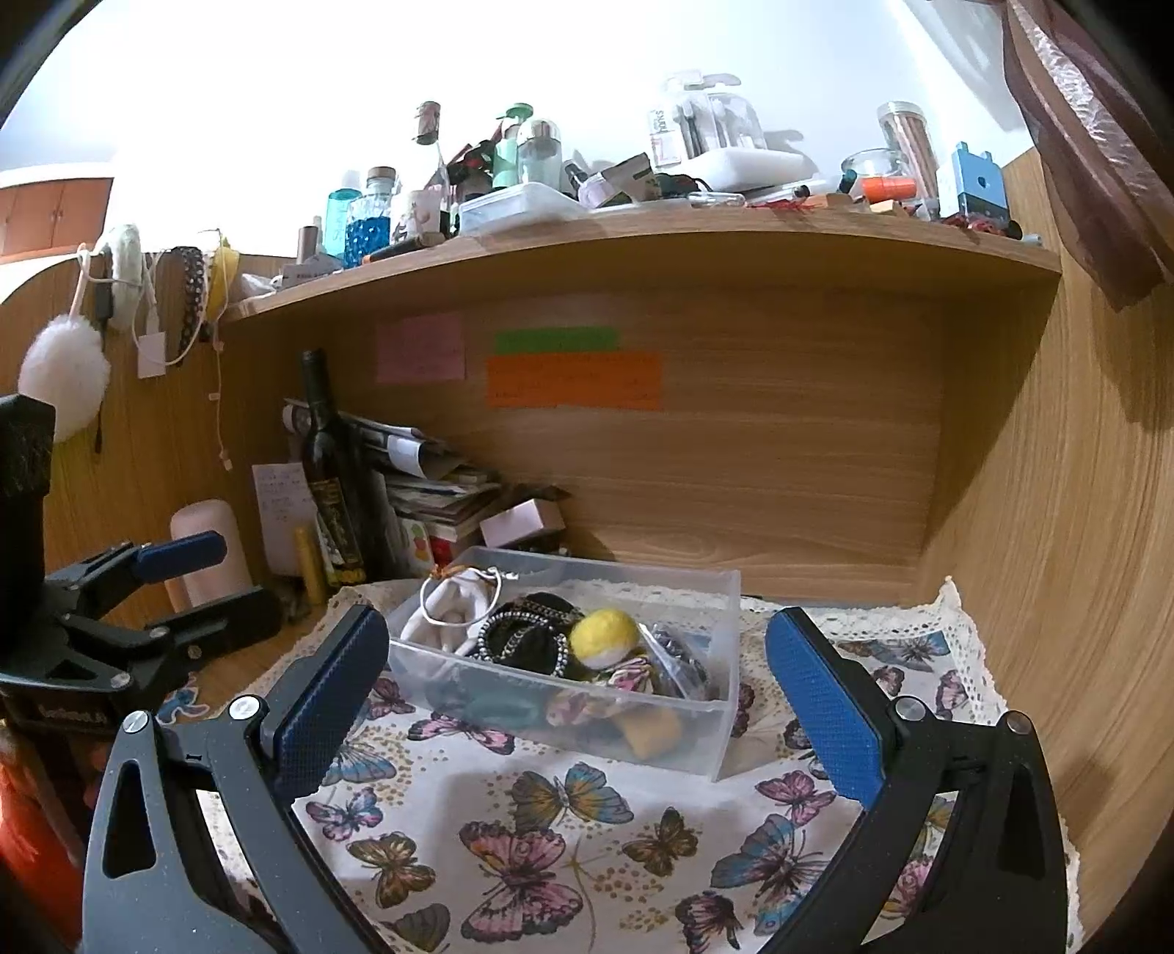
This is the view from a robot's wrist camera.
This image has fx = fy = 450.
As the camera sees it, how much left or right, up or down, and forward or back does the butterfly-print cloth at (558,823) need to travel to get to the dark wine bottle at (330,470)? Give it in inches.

9.2 inches left, then 8.6 inches up, then 7.3 inches forward

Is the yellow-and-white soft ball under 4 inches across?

yes

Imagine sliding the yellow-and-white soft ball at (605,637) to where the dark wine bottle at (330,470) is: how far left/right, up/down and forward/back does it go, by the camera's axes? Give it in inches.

10.4 inches left, then 4.6 inches up, then 4.5 inches forward

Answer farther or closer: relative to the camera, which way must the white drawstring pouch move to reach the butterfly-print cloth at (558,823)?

closer

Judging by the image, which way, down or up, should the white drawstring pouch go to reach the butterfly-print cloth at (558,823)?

down

